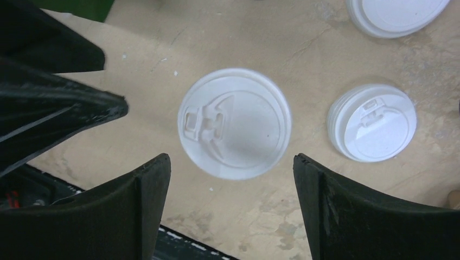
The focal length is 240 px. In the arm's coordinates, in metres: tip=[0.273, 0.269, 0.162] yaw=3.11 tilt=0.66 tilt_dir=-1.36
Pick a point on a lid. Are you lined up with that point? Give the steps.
Lid: at (235, 121)
Spot straight below the gripper: (240, 142)
Gap right in the image: about -0.004 m
Gap up in the image: about 0.016 m
Image right, in the arm's axes = (cos(yaw), sin(yaw)) = (cos(3.11), sin(3.11)) = (-1.000, 0.032)
Image up, in the arm's axes = (-sin(yaw), cos(yaw)) = (-0.032, -1.000)
Move = gap right * image right + gap up * image up = -0.004 * (-1.000, 0.032) + 0.016 * (-0.032, -1.000) = (0.003, -0.016) m
Target = tip + move = (0.273, 0.269) + (0.003, -0.016) = (0.276, 0.253) m
Length of the move = sqrt(0.003^2 + (-0.016)^2) = 0.016 m
Lined up (within 0.02 m)? 0.016 < 0.02, so yes
